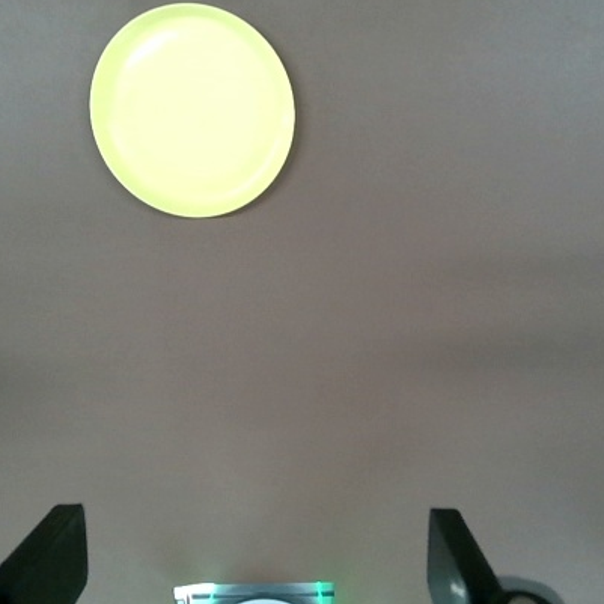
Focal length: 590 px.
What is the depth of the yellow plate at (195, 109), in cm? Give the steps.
True size ≈ 18.8 cm
Edge pixels: (192, 3), (192, 217)
Size in pixels = 217 − 3 = 214 px
Depth = focal length × true size / size in pixels = 590 × 18.8 / 214 = 51.8 cm
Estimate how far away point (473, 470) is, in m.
0.669
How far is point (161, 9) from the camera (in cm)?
50.6
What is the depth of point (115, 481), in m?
0.665
